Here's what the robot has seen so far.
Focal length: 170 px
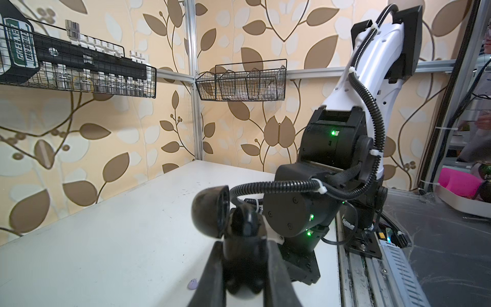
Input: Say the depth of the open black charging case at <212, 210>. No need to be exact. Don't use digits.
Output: nine centimetres
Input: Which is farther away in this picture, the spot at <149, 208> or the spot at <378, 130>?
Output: the spot at <149, 208>
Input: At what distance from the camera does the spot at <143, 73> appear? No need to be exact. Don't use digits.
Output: fifty-one centimetres
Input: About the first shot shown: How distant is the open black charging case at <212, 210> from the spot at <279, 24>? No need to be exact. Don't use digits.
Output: eighty-two centimetres
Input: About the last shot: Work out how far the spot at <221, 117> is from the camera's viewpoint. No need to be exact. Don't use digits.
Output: ninety-three centimetres
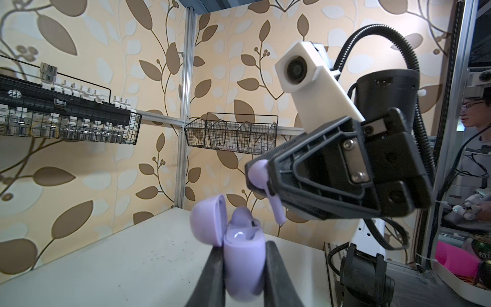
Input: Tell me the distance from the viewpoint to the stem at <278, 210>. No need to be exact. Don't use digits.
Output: nine centimetres
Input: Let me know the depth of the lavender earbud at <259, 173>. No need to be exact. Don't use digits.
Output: nine centimetres
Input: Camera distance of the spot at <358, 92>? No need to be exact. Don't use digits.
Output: twenty centimetres
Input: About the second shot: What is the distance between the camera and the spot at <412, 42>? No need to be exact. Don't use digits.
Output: fifty-eight centimetres
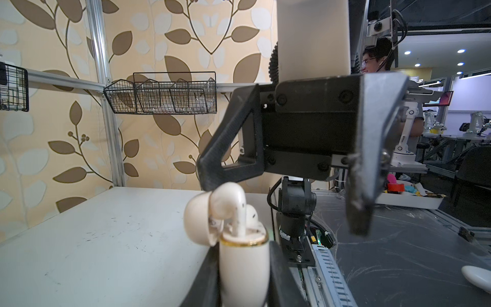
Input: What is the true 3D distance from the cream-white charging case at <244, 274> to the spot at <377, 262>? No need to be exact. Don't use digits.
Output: forty-seven centimetres
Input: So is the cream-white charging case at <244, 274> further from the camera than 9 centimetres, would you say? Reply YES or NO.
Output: NO
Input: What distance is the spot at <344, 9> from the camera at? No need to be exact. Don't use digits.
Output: ten centimetres
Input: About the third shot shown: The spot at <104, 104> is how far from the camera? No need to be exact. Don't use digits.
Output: seventy-five centimetres
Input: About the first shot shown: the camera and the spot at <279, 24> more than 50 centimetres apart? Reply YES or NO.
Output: YES
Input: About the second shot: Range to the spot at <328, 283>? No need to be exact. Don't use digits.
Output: forty-eight centimetres
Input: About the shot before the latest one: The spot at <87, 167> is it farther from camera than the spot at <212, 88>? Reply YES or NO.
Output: NO
